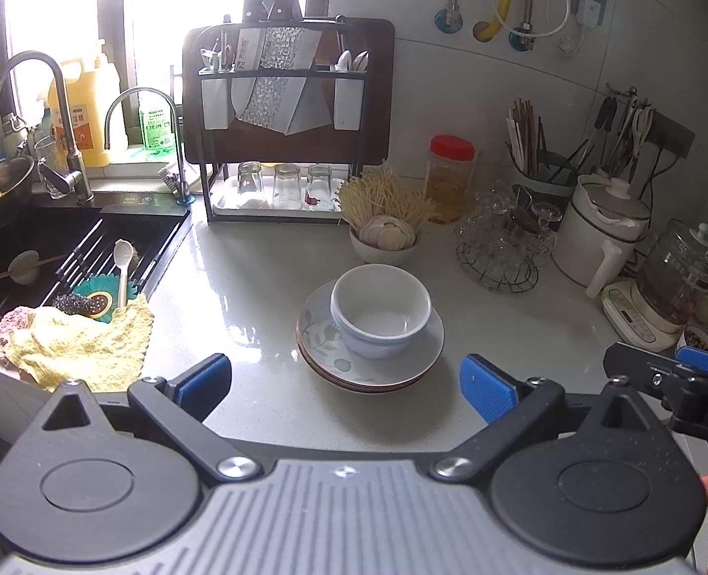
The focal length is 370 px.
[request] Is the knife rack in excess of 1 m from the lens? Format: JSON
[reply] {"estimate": false}
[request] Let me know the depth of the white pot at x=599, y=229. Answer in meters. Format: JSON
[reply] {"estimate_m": 0.57}
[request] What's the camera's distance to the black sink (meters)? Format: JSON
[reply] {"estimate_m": 0.77}
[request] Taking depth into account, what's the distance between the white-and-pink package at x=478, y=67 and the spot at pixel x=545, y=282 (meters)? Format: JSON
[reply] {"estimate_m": null}
